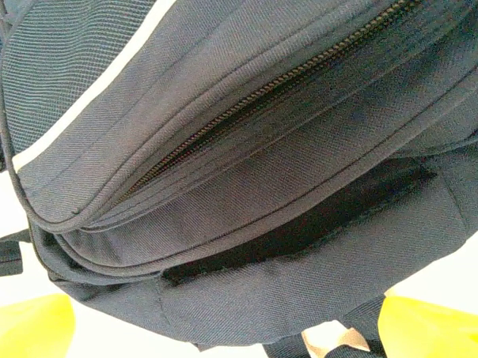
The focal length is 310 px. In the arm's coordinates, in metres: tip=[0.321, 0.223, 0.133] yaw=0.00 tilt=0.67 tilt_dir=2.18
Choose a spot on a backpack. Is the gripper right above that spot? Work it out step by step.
Backpack: at (233, 168)
Spot straight below the gripper: (270, 278)
Error right in the image ≈ -0.010 m
Error up in the image ≈ 0.046 m
Image right, in the arm's axes = (cos(yaw), sin(yaw)) = (cos(0.00), sin(0.00)) = (1.000, 0.000)
Image up, in the arm's axes = (-sin(yaw), cos(yaw)) = (0.000, 1.000)
Move = error right × image right + error up × image up = -0.010 × (1.000, 0.000) + 0.046 × (0.000, 1.000) = (-0.010, 0.046) m
Target = tip + move = (0.321, 0.223) + (-0.010, 0.046) = (0.311, 0.269) m
Length of the move = √((-0.010)² + 0.046²) = 0.047 m
Lined up (within 0.02 m)? 0.047 ≥ 0.02, so no
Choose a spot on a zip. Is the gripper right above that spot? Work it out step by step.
Zip: at (259, 99)
Spot straight below the gripper: (270, 278)
Error right in the image ≈ 0.005 m (measured in the arm's xy plane; from this camera angle, the point appears left of the landing spot)
Error up in the image ≈ 0.068 m
Image right, in the arm's axes = (cos(yaw), sin(yaw)) = (cos(0.00), sin(0.00)) = (1.000, 0.000)
Image up, in the arm's axes = (-sin(yaw), cos(yaw)) = (0.000, 1.000)
Move = error right × image right + error up × image up = 0.005 × (1.000, 0.000) + 0.068 × (0.000, 1.000) = (0.005, 0.068) m
Target = tip + move = (0.321, 0.223) + (0.005, 0.068) = (0.326, 0.291) m
Length of the move = √(0.005² + 0.068²) = 0.068 m
Lined up (within 0.02 m)? 0.068 ≥ 0.02, so no
